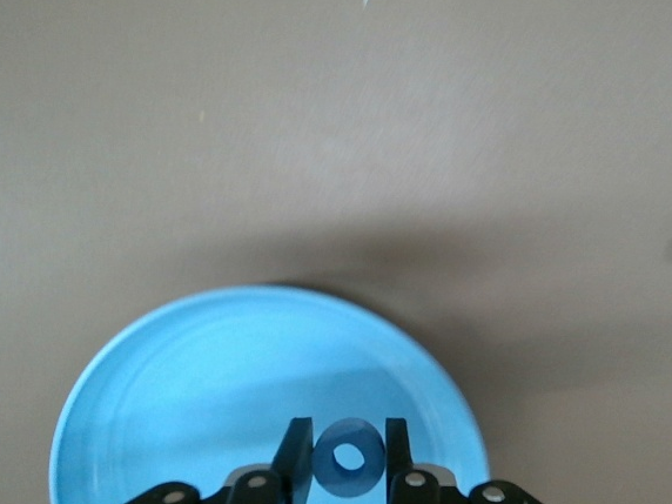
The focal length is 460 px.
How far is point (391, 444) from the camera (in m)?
0.140
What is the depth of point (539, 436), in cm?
22.4
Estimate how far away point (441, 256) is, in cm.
21.1
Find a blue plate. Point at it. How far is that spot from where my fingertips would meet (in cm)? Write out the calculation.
Where the fingertips would meet: at (347, 443), depth ≈ 16.4 cm
Blue plate: at (190, 396), depth ≈ 21.6 cm
Forward = object depth − fingertip depth = 21.6 − 16.4 = 5.2 cm
Right of the fingertips ≈ -7.8 cm
Down from the fingertips ≈ -0.3 cm
Total distance = √(forward² + right² + down²) = √(5.2² + (-7.8)² + (-0.3)²) = 9.4 cm
